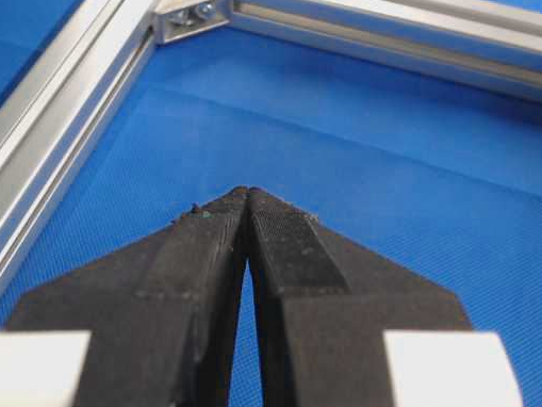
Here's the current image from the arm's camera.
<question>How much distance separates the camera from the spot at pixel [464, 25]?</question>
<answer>Roughly 30.0 cm from the viewpoint.</answer>
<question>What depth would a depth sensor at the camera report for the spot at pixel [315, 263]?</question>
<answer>The depth is 8.9 cm.</answer>
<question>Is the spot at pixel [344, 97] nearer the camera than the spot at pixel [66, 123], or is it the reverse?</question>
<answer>The closer one is the spot at pixel [66, 123].</answer>
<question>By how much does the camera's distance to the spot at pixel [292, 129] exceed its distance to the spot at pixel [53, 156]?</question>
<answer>That's about 4.1 cm.</answer>
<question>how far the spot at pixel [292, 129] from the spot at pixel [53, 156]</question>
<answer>10.1 cm or so.</answer>
